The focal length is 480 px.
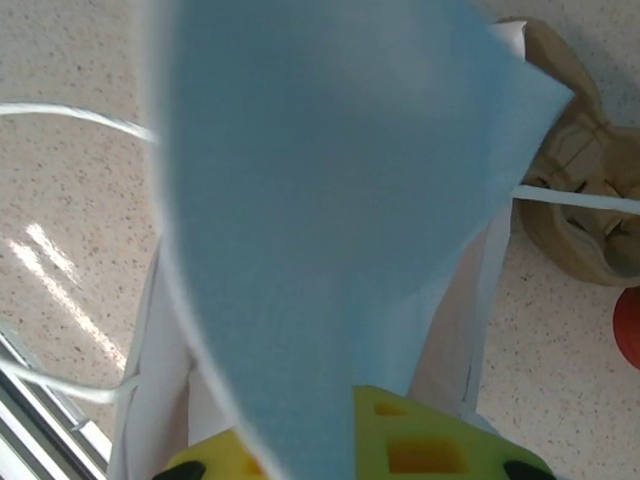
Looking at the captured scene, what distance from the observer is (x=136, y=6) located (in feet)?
1.409

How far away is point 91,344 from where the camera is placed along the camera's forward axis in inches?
16.30

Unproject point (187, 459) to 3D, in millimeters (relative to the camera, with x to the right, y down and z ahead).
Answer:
(-18, 30, 65)

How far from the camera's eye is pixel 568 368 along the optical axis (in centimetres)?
41.0

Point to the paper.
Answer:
(318, 176)

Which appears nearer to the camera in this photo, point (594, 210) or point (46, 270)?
point (594, 210)

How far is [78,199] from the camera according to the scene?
0.421 meters

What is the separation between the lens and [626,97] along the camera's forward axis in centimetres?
42.2

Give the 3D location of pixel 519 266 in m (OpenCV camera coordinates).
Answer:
(0.178, 0.024, 0.415)

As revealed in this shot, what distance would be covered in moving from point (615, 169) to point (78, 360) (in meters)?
0.461

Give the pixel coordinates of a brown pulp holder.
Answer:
[604,188]

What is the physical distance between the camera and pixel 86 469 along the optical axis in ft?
1.338

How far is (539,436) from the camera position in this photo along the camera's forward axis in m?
0.407

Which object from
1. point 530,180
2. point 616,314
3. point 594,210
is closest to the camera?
point 530,180

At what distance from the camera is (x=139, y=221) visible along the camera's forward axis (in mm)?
420

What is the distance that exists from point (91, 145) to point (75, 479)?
28.3cm

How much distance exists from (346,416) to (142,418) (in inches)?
4.22

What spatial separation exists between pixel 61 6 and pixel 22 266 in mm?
234

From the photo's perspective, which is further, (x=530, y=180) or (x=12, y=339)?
(x=12, y=339)
